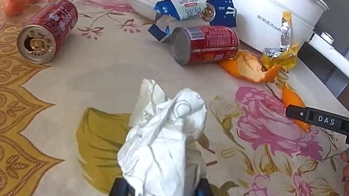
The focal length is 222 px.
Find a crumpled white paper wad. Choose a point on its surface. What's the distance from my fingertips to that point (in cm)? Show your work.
Where the fingertips would meet: at (159, 187), depth ≈ 13.1 cm
Crumpled white paper wad: at (165, 152), depth ≈ 10.5 cm
Forward = object depth − fingertip depth = 10.5 − 13.1 = -2.6 cm
Right of the fingertips ≈ 0.2 cm
Down from the fingertips ≈ -2.4 cm
Straight-line distance = √(forward² + right² + down²) = √((-2.6)² + 0.2² + (-2.4)²) = 3.5 cm
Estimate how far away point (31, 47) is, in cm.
19.8
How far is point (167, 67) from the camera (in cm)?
27.3
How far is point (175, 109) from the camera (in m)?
0.12
